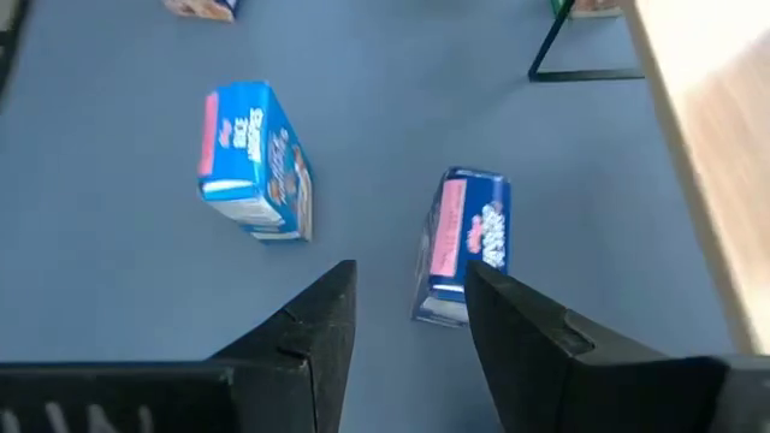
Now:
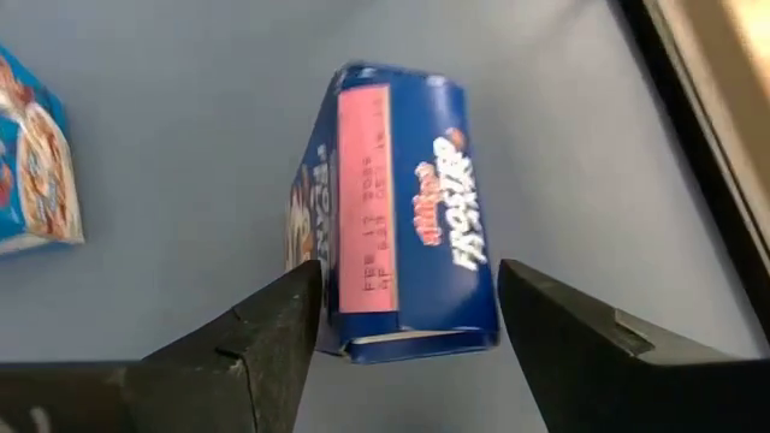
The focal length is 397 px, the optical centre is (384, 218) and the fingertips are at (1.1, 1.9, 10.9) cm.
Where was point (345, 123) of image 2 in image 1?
[445, 195]
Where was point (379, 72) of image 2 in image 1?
[465, 172]
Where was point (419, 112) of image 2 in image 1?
[480, 192]
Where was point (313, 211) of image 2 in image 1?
[430, 234]
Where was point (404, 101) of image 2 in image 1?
[473, 187]
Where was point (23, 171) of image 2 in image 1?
[300, 201]
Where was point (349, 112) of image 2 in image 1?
[447, 190]
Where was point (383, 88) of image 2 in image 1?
[463, 180]
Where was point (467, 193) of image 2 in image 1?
[498, 231]
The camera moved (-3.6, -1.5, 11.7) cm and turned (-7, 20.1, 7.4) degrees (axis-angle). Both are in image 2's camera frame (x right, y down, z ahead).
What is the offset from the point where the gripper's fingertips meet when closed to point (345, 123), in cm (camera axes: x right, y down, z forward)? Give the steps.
Same point in image 1: (445, 195)
Lens distortion: small
Without the rotation = (445, 195) rotated by (7, -20.1, -7.4) degrees = (297, 146)
Disparity in x = 297 - 345 = -48 px
Pixels from centre = 297 - 384 = -87 px
Depth = (focal length · move right - pixels from centre · move ahead) / disparity = (397 · (-3.6) - (-87) · 11.7) / (-48) = (-1429.2 - (-1017.9)) / (-48) = -411.3 / (-48) = 8.6 cm
Right of the camera = (x - centre x) · depth / focal length = (345 - 384) · 8.6 / 397 = -0.8 cm
Down from the camera = (y - centre y) · depth / focal length = (123 - 218) · 8.6 / 397 = -2.1 cm
Offset = (right, down, depth) - fingertips = (-0.8, -2.1, 8.6) - (1.1, 1.9, 10.9) = (-1.9, -4.0, -2.3) cm
If I closed now, would that point be between the fingertips? no
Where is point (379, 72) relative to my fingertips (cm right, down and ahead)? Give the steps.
Same point in image 1: (465, 172)
Lens distortion: small
Without the rotation = (465, 172) rotated by (7, -20.1, -7.4) degrees = (315, 121)
Disparity in x = 315 - 379 = -64 px
Pixels from centre = 315 - 384 = -69 px
Depth = (focal length · move right - pixels from centre · move ahead) / disparity = (397 · (-3.6) - (-69) · 11.7) / (-64) = (-1429.2 - (-807.3)) / (-64) = -621.9 / (-64) = 9.7 cm
Right of the camera = (x - centre x) · depth / focal length = (379 - 384) · 9.7 / 397 = -0.1 cm
Down from the camera = (y - centre y) · depth / focal length = (72 - 218) · 9.7 / 397 = -3.6 cm
Offset = (right, down, depth) - fingertips = (-0.1, -3.6, 9.7) - (1.1, 1.9, 10.9) = (-1.2, -5.5, -1.2) cm
If I closed now, would that point be between the fingertips? no
